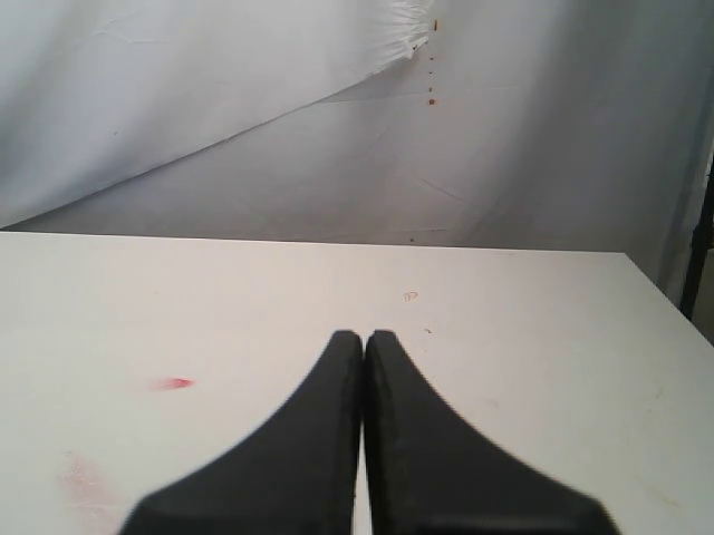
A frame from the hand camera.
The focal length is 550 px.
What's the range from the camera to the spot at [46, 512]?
Around 34.1 cm.
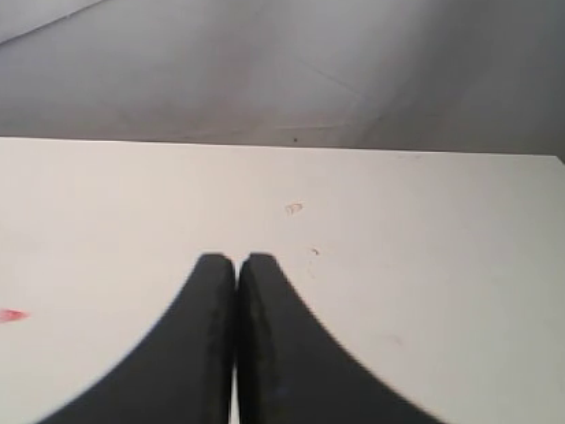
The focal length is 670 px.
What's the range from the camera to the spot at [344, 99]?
Around 100.2 cm.
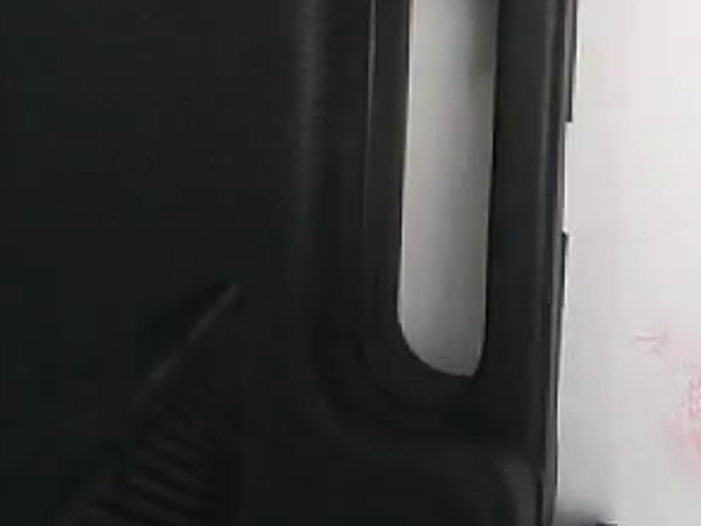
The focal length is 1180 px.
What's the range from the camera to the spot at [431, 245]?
Around 27.8 cm.
